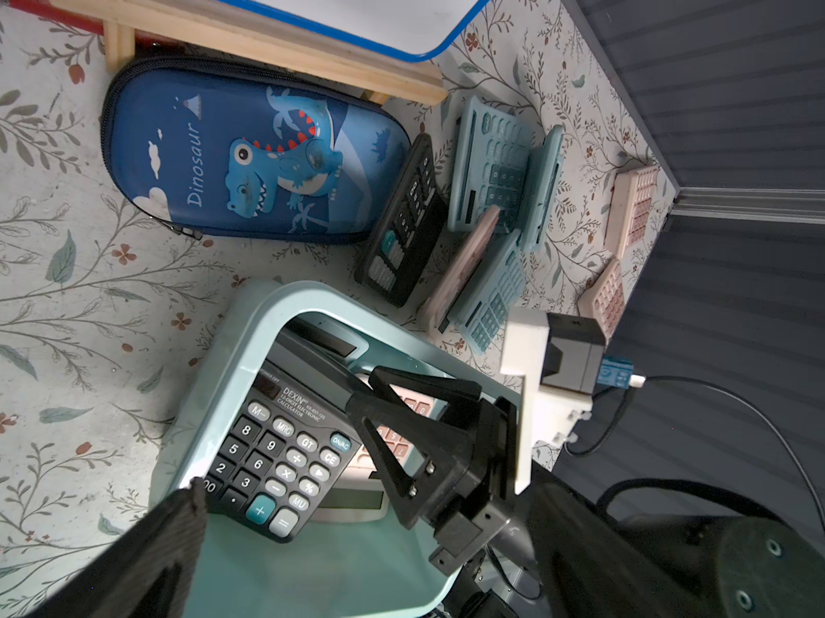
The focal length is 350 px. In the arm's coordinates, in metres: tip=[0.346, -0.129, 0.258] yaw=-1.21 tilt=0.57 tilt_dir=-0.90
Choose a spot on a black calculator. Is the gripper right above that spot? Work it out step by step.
Black calculator: pixel (292, 443)
Going straight down, the gripper lands at: (260, 363)
Error right in the picture ≈ 0.031 m
Error up in the picture ≈ -0.093 m
Picture right, in the arm's axes = (cos(yaw), sin(yaw)) = (cos(-1.21), sin(-1.21)) = (0.353, -0.936)
Picture up, in the arm's axes = (-sin(yaw), cos(yaw)) = (0.936, 0.353)
Move = error right × picture right + error up × picture up = 0.031 × (0.353, -0.936) + (-0.093) × (0.936, 0.353) = (-0.076, -0.062) m
Target = tip + move = (0.346, -0.129) + (-0.076, -0.062) = (0.270, -0.191) m
Length of the move = √((-0.076)² + (-0.062)²) = 0.098 m
Lined up (within 0.02 m)? 0.098 ≥ 0.02, so no
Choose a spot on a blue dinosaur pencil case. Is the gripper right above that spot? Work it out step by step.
Blue dinosaur pencil case: pixel (240, 151)
Going straight down, the gripper lands at: (260, 363)
Error right in the picture ≈ 0.024 m, ignoring height (the point only appears left of the landing spot because of the viewpoint)
Error up in the picture ≈ 0.103 m
Picture right, in the arm's axes = (cos(yaw), sin(yaw)) = (cos(-1.21), sin(-1.21)) = (0.353, -0.936)
Picture up, in the arm's axes = (-sin(yaw), cos(yaw)) = (0.936, 0.353)
Move = error right × picture right + error up × picture up = 0.024 × (0.353, -0.936) + 0.103 × (0.936, 0.353) = (0.105, 0.014) m
Target = tip + move = (0.346, -0.129) + (0.105, 0.014) = (0.451, -0.115) m
Length of the move = √(0.105² + 0.014²) = 0.106 m
Lined up (within 0.02 m)? 0.106 ≥ 0.02, so no
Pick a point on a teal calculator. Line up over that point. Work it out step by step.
Teal calculator: pixel (494, 142)
Going straight down, the gripper lands at: (260, 363)
Error right in the picture ≈ 0.295 m
Error up in the picture ≈ 0.124 m
Picture right, in the arm's axes = (cos(yaw), sin(yaw)) = (cos(-1.21), sin(-1.21)) = (0.353, -0.936)
Picture up, in the arm's axes = (-sin(yaw), cos(yaw)) = (0.936, 0.353)
Move = error right × picture right + error up × picture up = 0.295 × (0.353, -0.936) + 0.124 × (0.936, 0.353) = (0.220, -0.232) m
Target = tip + move = (0.346, -0.129) + (0.220, -0.232) = (0.566, -0.361) m
Length of the move = √(0.220² + (-0.232)²) = 0.320 m
Lined up to begin with (within 0.02 m)? 0.320 ≥ 0.02, so no
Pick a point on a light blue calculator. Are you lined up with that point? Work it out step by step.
Light blue calculator: pixel (477, 314)
Going straight down, the gripper lands at: (260, 363)
Error right in the picture ≈ 0.283 m
Error up in the picture ≈ -0.054 m, ignoring height (the point only appears above the landing spot because of the viewpoint)
Picture right, in the arm's axes = (cos(yaw), sin(yaw)) = (cos(-1.21), sin(-1.21)) = (0.353, -0.936)
Picture up, in the arm's axes = (-sin(yaw), cos(yaw)) = (0.936, 0.353)
Move = error right × picture right + error up × picture up = 0.283 × (0.353, -0.936) + (-0.054) × (0.936, 0.353) = (0.049, -0.284) m
Target = tip + move = (0.346, -0.129) + (0.049, -0.284) = (0.395, -0.413) m
Length of the move = √(0.049² + (-0.284)²) = 0.288 m
Lined up (within 0.02 m)? 0.288 ≥ 0.02, so no
